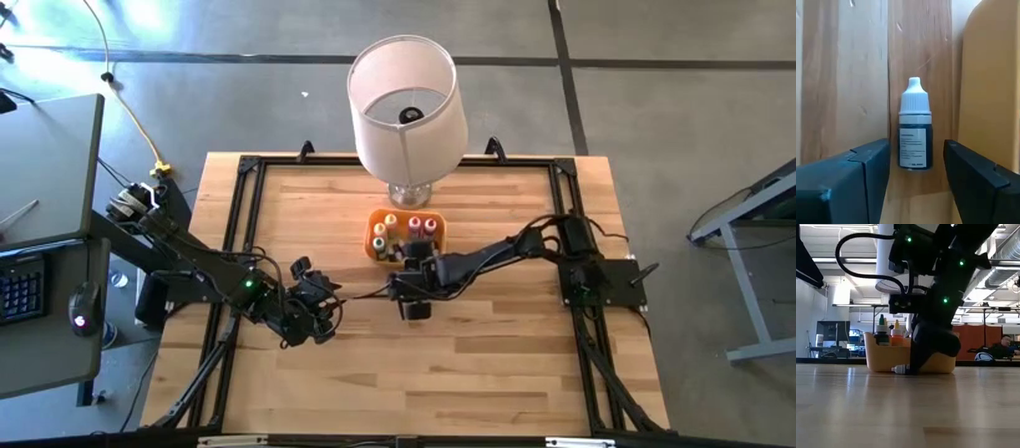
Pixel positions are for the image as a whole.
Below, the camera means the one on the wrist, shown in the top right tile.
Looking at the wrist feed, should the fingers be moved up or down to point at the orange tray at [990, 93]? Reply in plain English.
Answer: Should be up.
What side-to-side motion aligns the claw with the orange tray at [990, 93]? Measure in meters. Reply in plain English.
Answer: Just about 0.032 m right.
